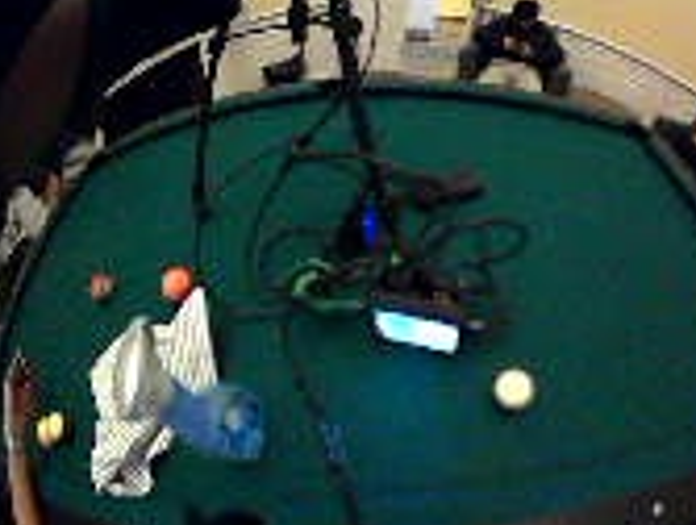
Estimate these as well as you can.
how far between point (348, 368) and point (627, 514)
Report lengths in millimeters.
386

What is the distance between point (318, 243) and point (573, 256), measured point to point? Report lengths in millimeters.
419

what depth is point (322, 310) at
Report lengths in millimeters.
441

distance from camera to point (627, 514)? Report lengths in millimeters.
208

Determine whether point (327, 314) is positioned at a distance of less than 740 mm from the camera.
Yes.

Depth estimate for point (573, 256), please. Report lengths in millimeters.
481

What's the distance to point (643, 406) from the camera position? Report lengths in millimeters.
307

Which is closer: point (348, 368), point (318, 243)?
point (348, 368)

